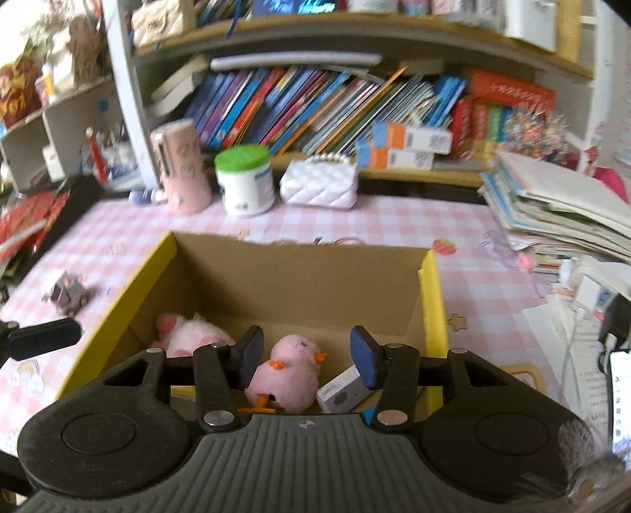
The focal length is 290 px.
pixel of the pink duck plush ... x=291, y=370
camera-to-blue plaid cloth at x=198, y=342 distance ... Not in view.
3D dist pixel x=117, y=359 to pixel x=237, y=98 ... 20.6 inches.
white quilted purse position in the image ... x=318, y=186
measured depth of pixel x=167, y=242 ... 10.1 inches.
